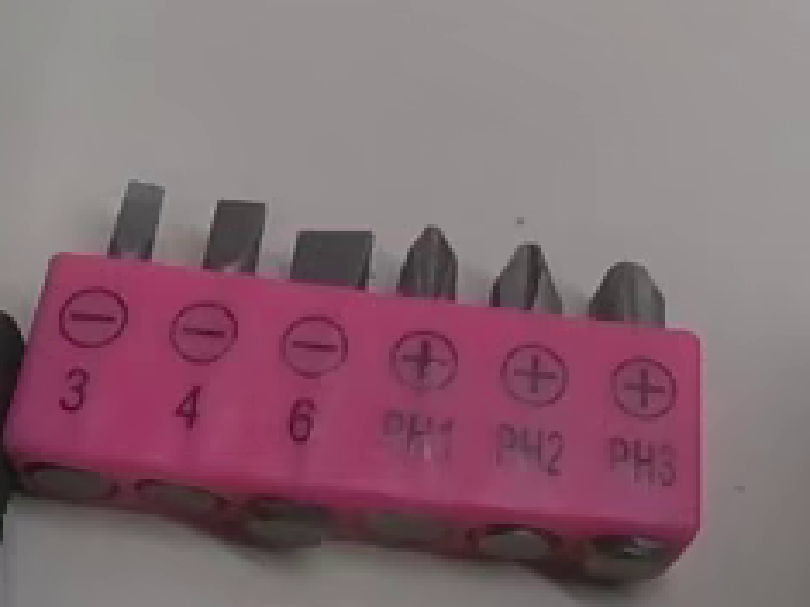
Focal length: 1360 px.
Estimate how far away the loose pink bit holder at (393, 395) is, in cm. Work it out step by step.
Actual span ≈ 4.7 cm
Edge pixels: (29, 336), (699, 445)
Apparent span = √((699 − 29)² + (445 − 336)²) = 679 px
Distance = focal length × actual span / apparent span = 1360 × 4.7 / 679 = 9.4 cm
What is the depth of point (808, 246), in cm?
11.0
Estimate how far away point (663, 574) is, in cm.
9.5
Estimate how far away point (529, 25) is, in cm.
12.1
